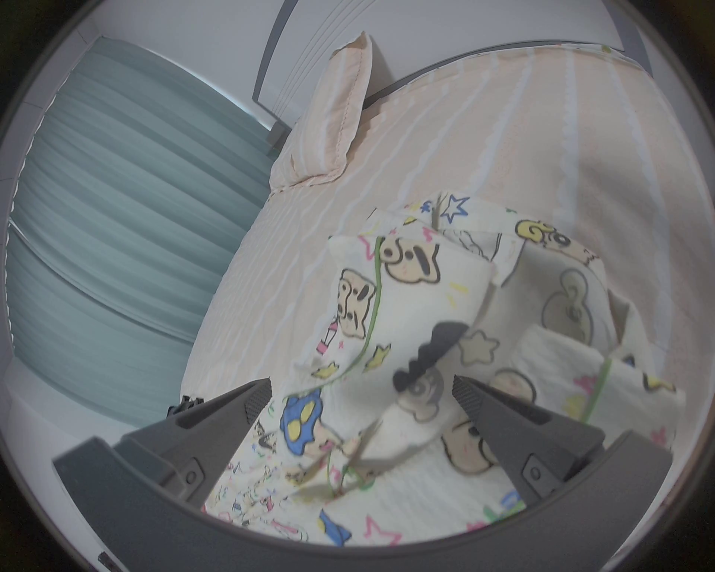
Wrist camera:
The camera sees the point at (436, 251) at a depth of 9.2 cm.
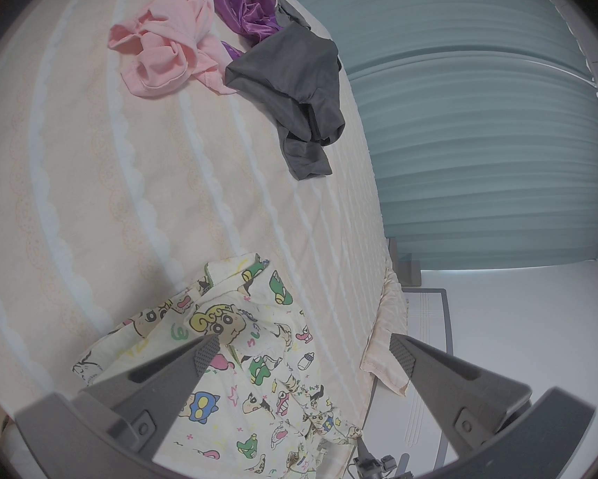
The camera sees the point at (457, 285) at a depth of 116.9 cm.
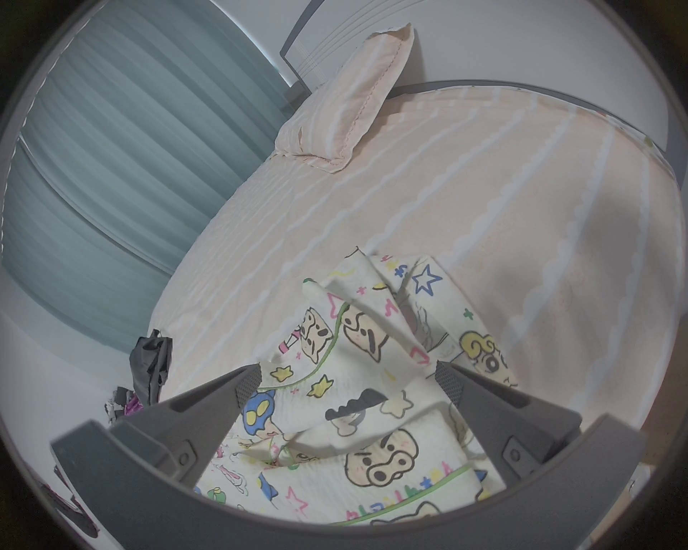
The camera sees the point at (422, 317) at a depth of 13.5 cm.
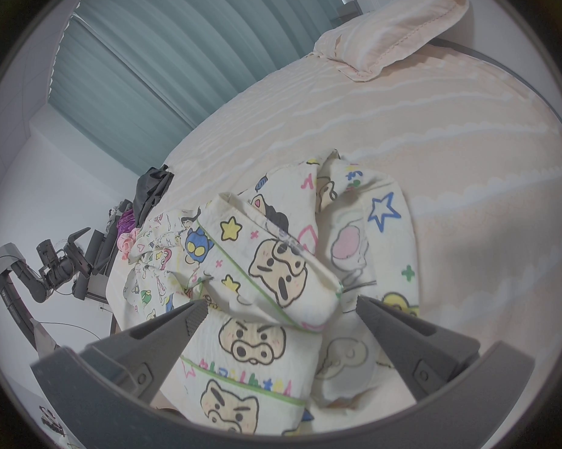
The camera sees the point at (285, 116) at a depth of 27.5 cm.
